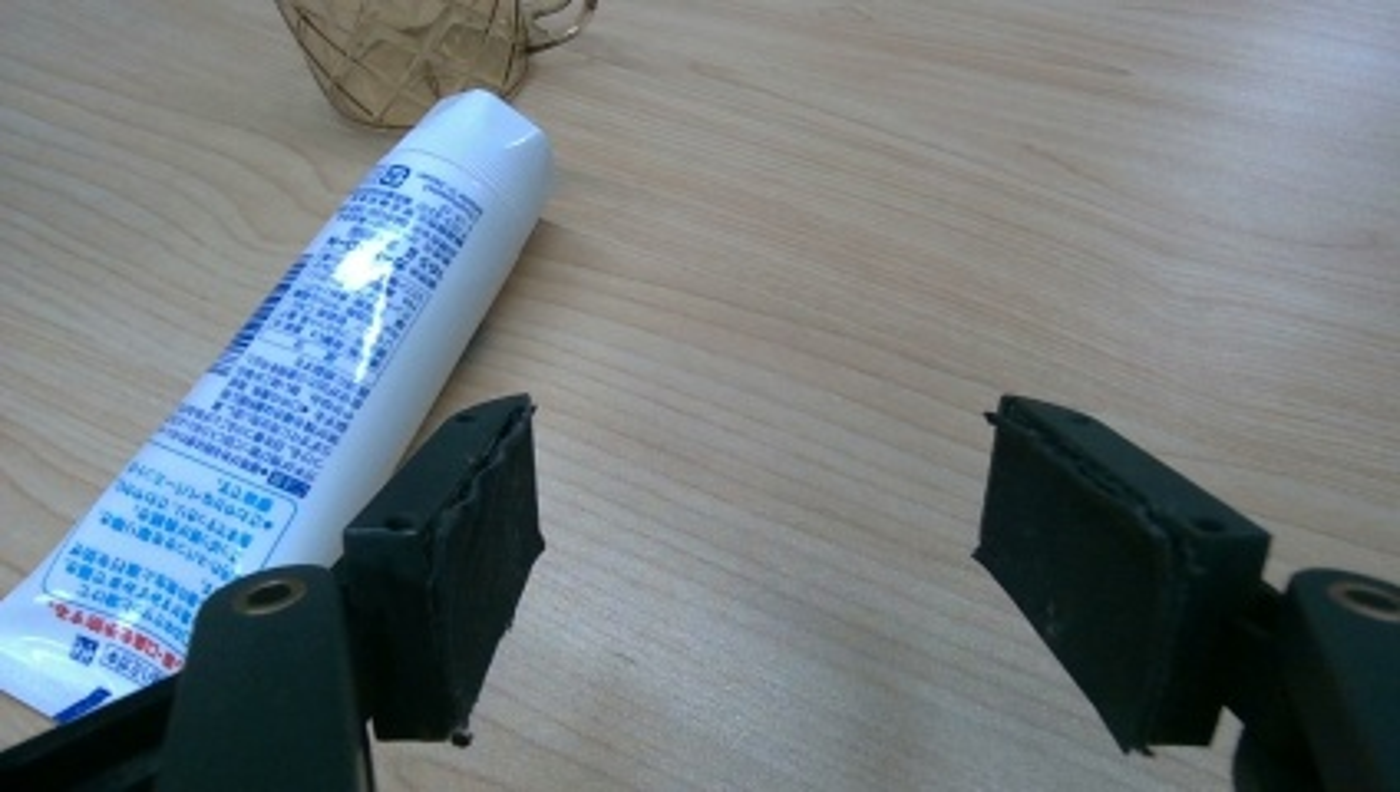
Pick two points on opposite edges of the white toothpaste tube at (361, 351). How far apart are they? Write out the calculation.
Actual span ≈ 15.2 cm
Edges: (52, 714), (543, 140)
Span in the image = √((543 − 52)² + (714 − 140)²) = 755 px
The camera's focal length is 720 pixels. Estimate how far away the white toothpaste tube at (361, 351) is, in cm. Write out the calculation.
Distance = focal length × actual span / span in the image = 720 × 15.2 / 755 = 14.5 cm
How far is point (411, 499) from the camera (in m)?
0.07
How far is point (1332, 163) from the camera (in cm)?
21.8
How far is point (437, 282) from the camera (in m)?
0.16
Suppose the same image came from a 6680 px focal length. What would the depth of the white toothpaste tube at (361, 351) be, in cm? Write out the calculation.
Distance = focal length × actual span / span in the image = 6680 × 15.2 / 755 = 134.5 cm
